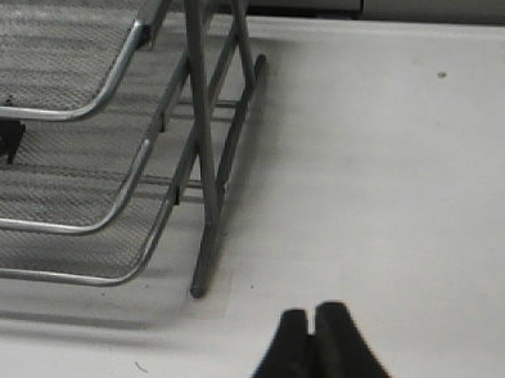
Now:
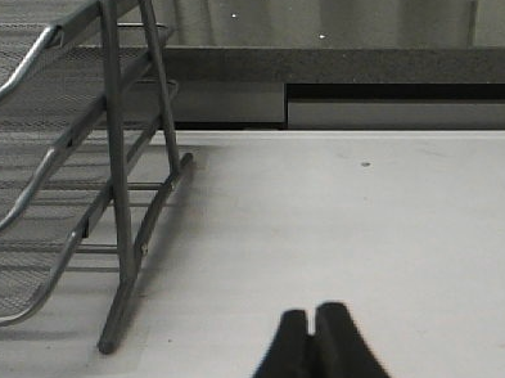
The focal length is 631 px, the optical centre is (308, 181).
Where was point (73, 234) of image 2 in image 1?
[166, 203]
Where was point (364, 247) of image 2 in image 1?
[434, 186]
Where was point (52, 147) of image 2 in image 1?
[145, 137]
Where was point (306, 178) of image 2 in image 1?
[380, 90]
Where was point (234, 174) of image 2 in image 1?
[307, 81]
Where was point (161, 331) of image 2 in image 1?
[244, 275]
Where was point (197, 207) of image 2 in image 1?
[271, 125]
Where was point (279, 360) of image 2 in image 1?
on the gripper
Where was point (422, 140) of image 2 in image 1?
out of view
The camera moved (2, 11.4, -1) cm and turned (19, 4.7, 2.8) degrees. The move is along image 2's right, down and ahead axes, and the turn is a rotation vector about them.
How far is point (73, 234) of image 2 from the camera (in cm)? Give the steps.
Same point in image 1: (166, 203)
Lens distortion: small
Without the rotation = (166, 203) rotated by (-19, -4.7, -2.8) degrees = (104, 436)
Disparity in y = 436 - 234 = 202 px
Pixels from centre = 436 - 181 = 255 px
Depth = (focal length * move down - pixels from centre * move ahead) / disparity = (631 * 11.4 - 255 * (-1)) / 202 = (7193.4 - (-255)) / 202 = 7448.4 / 202 = 36.9 cm
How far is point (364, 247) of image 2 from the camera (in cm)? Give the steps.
Same point in image 1: (434, 186)
Lens distortion: small
Without the rotation = (434, 186) rotated by (-19, -4.7, -2.8) degrees = (392, 397)
Disparity in y = 397 - 247 = 150 px
Pixels from centre = 397 - 181 = 216 px
Depth = (focal length * move down - pixels from centre * move ahead) / disparity = (631 * 11.4 - 216 * (-1)) / 150 = (7193.4 - (-216)) / 150 = 7409.4 / 150 = 49.4 cm
